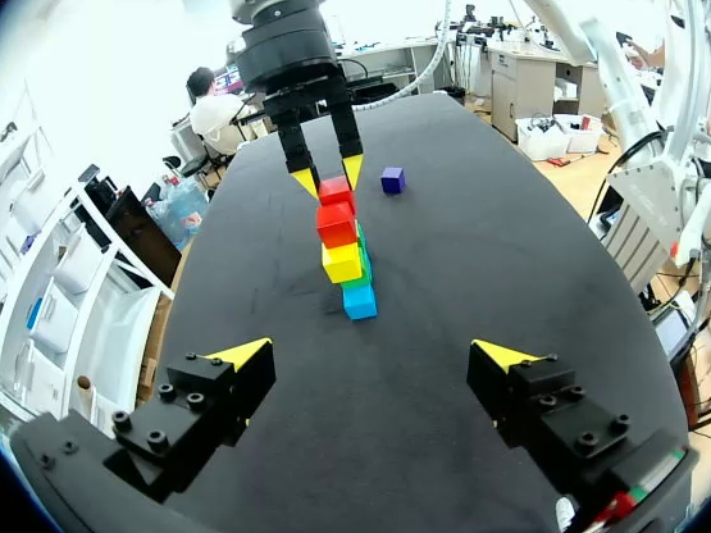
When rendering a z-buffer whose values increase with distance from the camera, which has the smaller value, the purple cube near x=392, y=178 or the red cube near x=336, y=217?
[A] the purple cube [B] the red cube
B

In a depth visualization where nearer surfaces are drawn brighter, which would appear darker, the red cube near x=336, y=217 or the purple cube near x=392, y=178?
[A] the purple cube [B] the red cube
A

